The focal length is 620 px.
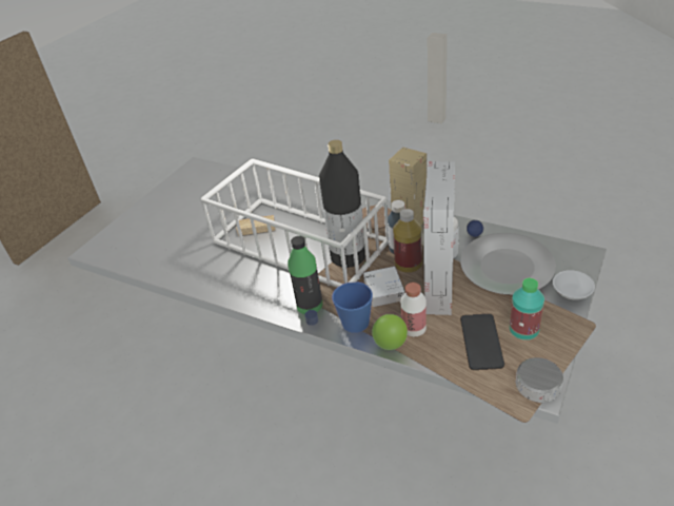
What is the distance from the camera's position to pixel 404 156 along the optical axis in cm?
146.7

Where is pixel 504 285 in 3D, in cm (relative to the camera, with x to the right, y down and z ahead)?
(37.5, 7.2, 136.9)

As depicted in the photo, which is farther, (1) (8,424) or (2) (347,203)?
(1) (8,424)

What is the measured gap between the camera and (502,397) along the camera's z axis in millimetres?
1152

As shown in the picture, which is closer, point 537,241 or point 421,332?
point 421,332

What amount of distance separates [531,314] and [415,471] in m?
1.037

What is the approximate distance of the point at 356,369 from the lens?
2395 millimetres

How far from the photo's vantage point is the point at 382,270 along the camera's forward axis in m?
1.417

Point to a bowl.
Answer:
[573,285]

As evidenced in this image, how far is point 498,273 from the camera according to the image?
4.607 feet

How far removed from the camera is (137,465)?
218.2cm

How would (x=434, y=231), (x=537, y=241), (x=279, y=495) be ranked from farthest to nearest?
(x=279, y=495), (x=537, y=241), (x=434, y=231)

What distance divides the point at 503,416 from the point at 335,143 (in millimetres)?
1311

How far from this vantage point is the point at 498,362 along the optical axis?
120.6cm

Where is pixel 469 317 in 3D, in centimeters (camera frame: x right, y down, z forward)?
(28.0, 13.7, 130.4)

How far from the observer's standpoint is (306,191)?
174.4cm

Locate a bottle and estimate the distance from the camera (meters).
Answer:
[341,203], 1.360 meters

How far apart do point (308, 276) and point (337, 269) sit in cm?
18.4

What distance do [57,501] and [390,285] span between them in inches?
57.86
